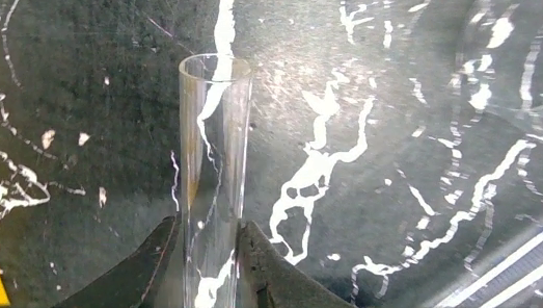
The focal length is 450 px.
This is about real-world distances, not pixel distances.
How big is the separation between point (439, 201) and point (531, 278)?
0.07 m

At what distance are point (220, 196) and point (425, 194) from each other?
3.52 inches

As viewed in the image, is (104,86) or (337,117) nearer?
(104,86)

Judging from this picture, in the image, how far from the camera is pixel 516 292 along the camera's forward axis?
22.1cm

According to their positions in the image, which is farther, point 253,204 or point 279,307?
point 253,204

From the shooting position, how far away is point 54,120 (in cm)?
14.2

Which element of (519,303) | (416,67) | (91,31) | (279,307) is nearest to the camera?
(279,307)

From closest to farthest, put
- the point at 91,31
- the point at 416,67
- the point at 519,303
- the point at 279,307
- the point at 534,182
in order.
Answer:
the point at 279,307 → the point at 91,31 → the point at 416,67 → the point at 534,182 → the point at 519,303

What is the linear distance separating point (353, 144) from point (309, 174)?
19mm

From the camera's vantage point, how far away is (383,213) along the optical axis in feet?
0.61

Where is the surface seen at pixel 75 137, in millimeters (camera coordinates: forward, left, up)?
(146, 67, 6)

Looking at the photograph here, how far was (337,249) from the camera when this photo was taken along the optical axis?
0.622 feet

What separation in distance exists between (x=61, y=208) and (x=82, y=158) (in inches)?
0.91

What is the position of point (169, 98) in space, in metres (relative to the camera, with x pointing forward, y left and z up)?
(0.146, 0.034, 0.018)

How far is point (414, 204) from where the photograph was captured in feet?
0.61

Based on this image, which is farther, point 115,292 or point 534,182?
point 534,182

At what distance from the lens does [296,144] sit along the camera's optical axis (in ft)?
0.53

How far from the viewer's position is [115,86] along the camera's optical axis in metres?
0.14

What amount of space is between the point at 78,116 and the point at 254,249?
0.08m

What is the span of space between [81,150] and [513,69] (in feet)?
0.49

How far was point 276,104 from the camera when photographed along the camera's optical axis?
0.15 meters

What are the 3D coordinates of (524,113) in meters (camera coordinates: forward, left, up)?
(0.174, -0.091, 0.014)

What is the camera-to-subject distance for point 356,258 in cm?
19.4
